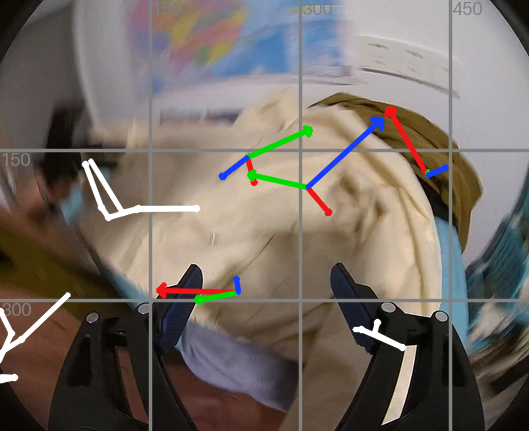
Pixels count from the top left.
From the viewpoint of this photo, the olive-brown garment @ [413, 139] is 0.278 m away.
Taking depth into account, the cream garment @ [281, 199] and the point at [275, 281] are 0.108 m apart.
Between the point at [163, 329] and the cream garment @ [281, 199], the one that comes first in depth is the point at [163, 329].
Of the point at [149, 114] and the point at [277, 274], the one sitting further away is the point at [149, 114].
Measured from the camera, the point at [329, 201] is 0.230 m away.
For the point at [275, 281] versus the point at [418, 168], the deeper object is the point at [418, 168].
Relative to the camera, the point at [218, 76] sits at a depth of 0.524 m.
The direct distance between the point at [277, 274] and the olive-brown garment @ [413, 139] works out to 0.352 m.
